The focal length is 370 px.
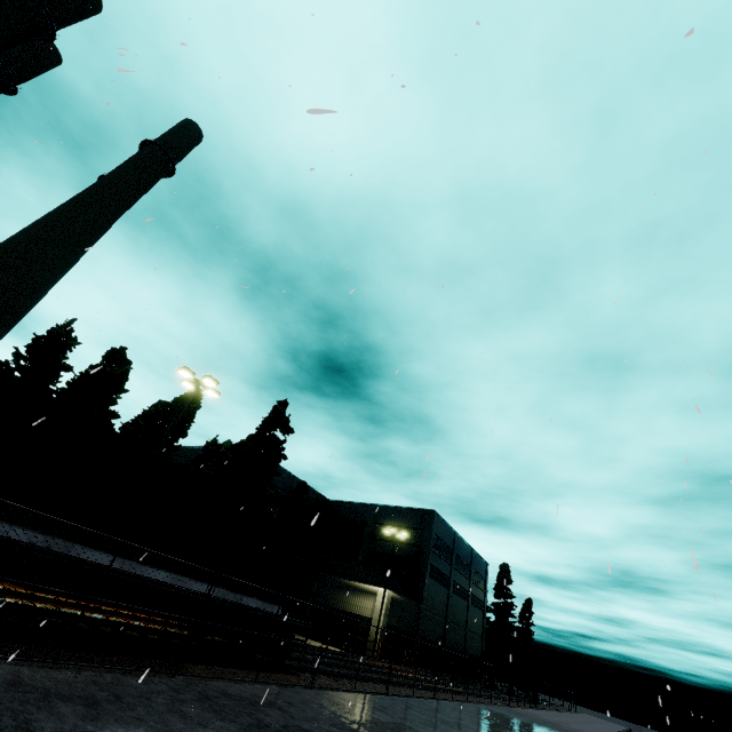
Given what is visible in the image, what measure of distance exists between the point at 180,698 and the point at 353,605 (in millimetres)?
31887

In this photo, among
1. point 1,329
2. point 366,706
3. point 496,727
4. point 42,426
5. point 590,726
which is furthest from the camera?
point 1,329

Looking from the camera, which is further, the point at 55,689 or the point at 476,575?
the point at 476,575

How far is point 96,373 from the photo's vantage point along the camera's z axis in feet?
105

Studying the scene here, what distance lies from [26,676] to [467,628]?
5583cm

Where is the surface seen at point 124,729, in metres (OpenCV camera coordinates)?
(-3.14, 4.72, 4.75)

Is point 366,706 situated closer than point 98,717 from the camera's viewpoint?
No

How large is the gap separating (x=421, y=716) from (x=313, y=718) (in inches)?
251

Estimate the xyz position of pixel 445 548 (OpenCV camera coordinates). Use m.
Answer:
(10.05, 23.07, 46.28)

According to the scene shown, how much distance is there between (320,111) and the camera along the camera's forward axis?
61.1 inches

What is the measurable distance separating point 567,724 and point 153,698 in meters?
33.8

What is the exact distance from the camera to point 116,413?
105 feet

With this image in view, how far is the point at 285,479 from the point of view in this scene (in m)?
45.9

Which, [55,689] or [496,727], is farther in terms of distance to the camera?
[496,727]

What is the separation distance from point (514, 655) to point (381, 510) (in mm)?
45050

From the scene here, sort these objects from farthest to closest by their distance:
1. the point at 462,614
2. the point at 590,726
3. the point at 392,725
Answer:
the point at 462,614 → the point at 590,726 → the point at 392,725

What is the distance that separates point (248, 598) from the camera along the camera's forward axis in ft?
37.1

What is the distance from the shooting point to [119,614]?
40.4 feet

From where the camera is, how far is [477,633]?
52.3 meters

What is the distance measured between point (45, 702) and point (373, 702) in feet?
34.5

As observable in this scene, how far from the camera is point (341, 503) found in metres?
51.1

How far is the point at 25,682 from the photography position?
524cm

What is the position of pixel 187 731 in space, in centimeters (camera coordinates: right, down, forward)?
(-258, 527, 528)
